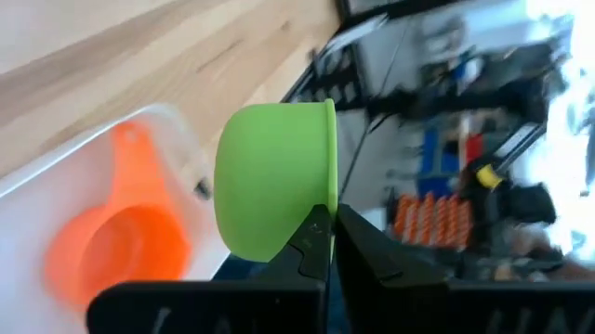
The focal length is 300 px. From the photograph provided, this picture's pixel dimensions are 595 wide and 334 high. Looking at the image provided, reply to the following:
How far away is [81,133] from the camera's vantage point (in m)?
0.236

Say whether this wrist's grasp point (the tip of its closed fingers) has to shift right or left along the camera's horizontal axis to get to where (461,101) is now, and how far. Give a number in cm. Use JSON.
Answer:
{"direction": "right", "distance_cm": 39.7}

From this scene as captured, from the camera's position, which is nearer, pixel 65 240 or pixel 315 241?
pixel 315 241

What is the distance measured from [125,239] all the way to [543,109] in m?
0.793

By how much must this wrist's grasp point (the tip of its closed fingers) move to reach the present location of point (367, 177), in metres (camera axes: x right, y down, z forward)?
(0.790, 0.077, 3.465)

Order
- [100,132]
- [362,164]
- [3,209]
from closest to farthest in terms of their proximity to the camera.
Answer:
[3,209], [100,132], [362,164]

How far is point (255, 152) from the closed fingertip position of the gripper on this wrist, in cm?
3.7

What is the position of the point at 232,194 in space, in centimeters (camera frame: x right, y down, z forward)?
(-2.5, 0.9, 11.0)

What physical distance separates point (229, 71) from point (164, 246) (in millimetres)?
232

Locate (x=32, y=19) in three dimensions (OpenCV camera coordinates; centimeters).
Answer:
(-18.9, -10.6, 21.1)

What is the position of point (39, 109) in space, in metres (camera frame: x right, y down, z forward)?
(-0.186, -0.043, 0.213)

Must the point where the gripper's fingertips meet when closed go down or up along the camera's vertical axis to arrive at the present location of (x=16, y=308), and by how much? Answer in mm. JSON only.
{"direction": "down", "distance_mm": 74}

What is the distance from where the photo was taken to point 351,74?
31.80 inches

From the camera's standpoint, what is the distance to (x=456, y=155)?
13.787ft

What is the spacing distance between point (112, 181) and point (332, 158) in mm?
229

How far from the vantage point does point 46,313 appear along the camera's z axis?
8.40 inches

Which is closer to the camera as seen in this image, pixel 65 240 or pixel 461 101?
pixel 65 240

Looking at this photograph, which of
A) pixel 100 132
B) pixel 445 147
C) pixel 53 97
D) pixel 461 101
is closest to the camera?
pixel 53 97

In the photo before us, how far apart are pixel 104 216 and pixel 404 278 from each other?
0.251 m

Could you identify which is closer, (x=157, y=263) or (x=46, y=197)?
(x=46, y=197)

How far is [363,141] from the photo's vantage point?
3.482 meters

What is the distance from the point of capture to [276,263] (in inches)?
2.56

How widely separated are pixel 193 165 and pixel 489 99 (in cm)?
71.4

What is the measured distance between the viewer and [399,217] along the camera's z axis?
380.5 centimetres

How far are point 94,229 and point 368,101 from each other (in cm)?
75.6

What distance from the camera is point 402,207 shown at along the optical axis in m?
3.910

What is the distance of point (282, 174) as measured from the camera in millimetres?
107
